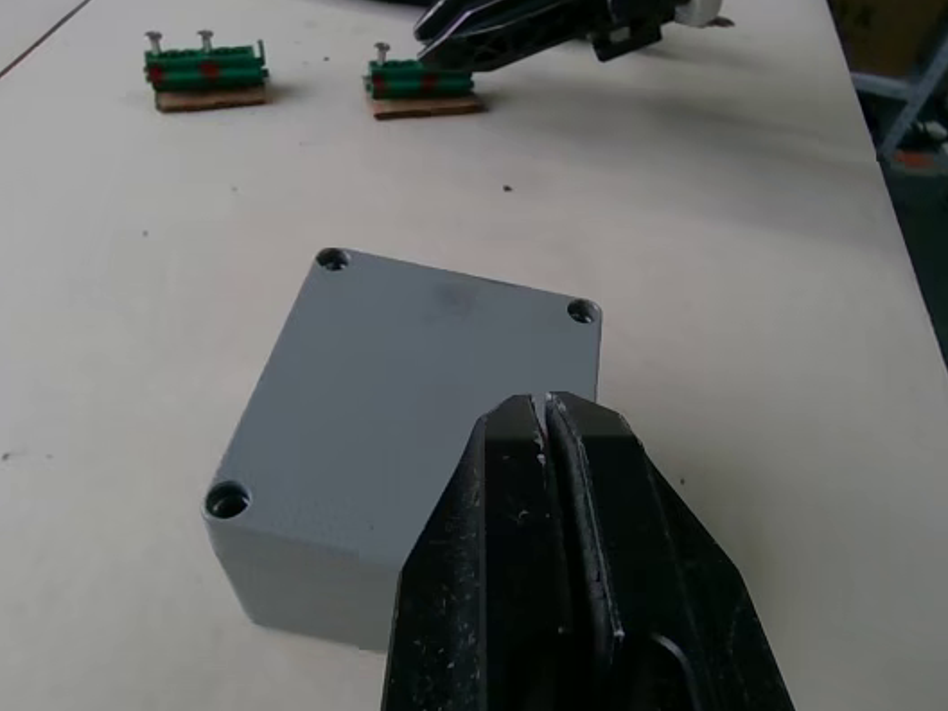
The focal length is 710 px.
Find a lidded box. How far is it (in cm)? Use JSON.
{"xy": [404, 440], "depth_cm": 14.3}
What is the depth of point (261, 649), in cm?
16.6
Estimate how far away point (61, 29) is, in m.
0.32
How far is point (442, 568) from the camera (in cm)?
6.4
